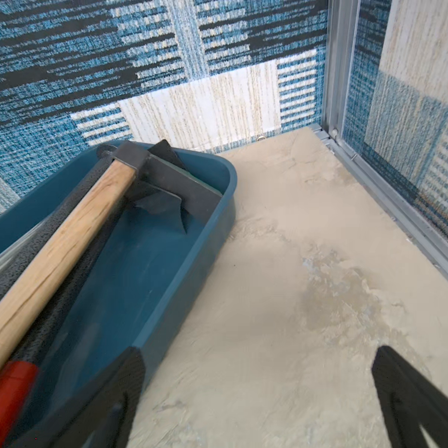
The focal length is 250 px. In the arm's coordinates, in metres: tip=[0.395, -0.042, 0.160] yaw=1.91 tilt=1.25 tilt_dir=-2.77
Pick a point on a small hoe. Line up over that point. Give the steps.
Small hoe: at (39, 271)
Going straight down, the gripper lands at: (279, 430)
Error right in the image ≈ -0.168 m
Error up in the image ≈ 0.075 m
Image right, in the arm's axes = (cos(yaw), sin(yaw)) = (cos(1.91), sin(1.91)) = (-0.333, 0.943)
Image up, in the arm's axes = (-sin(yaw), cos(yaw)) = (-0.943, -0.333)
Move = error right × image right + error up × image up = -0.168 × (-0.333, 0.943) + 0.075 × (-0.943, -0.333) = (-0.015, -0.183) m
New position = tip + move = (0.395, -0.042) + (-0.015, -0.183) = (0.380, -0.225) m
Distance to move = √((-0.015)² + (-0.183)²) = 0.184 m
Lined up before moving (within 0.02 m)? 0.184 ≥ 0.02, so no
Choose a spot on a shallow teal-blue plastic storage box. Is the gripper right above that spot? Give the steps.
Shallow teal-blue plastic storage box: at (174, 295)
Going straight down, the gripper lands at: (279, 430)
Error right in the image ≈ -0.077 m
Error up in the image ≈ 0.072 m
Image right, in the arm's axes = (cos(yaw), sin(yaw)) = (cos(1.91), sin(1.91)) = (-0.333, 0.943)
Image up, in the arm's axes = (-sin(yaw), cos(yaw)) = (-0.943, -0.333)
Move = error right × image right + error up × image up = -0.077 × (-0.333, 0.943) + 0.072 × (-0.943, -0.333) = (-0.042, -0.097) m
New position = tip + move = (0.395, -0.042) + (-0.042, -0.097) = (0.353, -0.139) m
Distance to move = √((-0.042)² + (-0.097)²) = 0.106 m
Lined up (within 0.02 m)? 0.106 ≥ 0.02, so no
